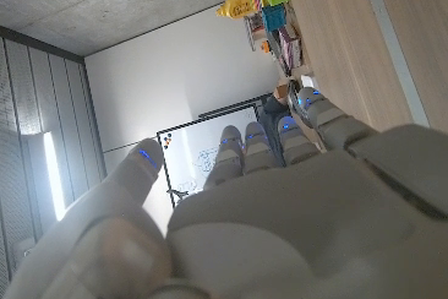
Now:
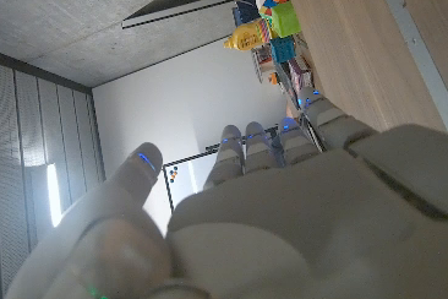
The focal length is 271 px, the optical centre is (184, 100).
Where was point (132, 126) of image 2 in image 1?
[127, 97]
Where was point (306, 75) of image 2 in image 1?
[294, 43]
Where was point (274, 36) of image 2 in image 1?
[266, 4]
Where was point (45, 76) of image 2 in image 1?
[36, 45]
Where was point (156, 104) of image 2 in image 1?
[149, 73]
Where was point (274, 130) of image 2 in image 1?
[266, 97]
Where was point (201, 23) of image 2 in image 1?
out of view
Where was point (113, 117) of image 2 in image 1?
[106, 86]
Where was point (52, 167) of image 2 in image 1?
[48, 138]
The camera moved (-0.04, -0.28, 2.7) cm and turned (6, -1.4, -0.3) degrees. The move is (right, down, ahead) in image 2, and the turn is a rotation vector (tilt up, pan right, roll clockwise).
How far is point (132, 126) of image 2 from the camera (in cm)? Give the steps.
In image 1: (127, 97)
Lens distortion: small
Without the rotation = (127, 97) rotated by (-6, 1.4, 0.3) degrees = (134, 125)
Disparity in x = 134 − 132 = 2 px, too small to triangulate
Depth by eye ≈ 238.8 cm
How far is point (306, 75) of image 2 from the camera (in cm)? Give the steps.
In image 1: (294, 43)
Lens distortion: small
Without the rotation = (294, 43) rotated by (-6, 1.4, 0.3) degrees = (300, 72)
Disparity in x = 300 − 306 = -6 px, too small to triangulate
Depth by eye ≈ 63.7 cm
